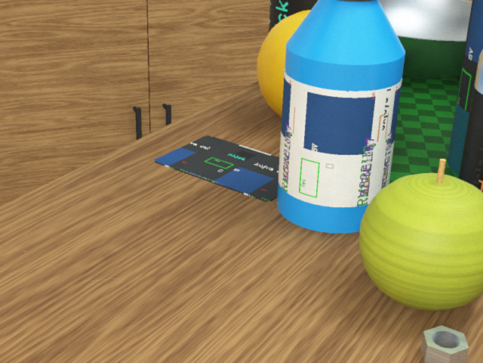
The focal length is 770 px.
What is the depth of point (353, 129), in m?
0.367
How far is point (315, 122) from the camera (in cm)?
36.9
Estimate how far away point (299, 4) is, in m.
0.553
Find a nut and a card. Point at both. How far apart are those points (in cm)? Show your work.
Nut: at (444, 345), depth ≈ 30.9 cm
Card: at (227, 166), depth ≈ 46.1 cm
Gap in the image plane ≈ 11.7 cm
Depth gap = 46.1 - 30.9 = 15.2 cm
Total distance = √(gap in the image plane² + depth gap²) = √(11.7² + 15.2²) = 19.2 cm
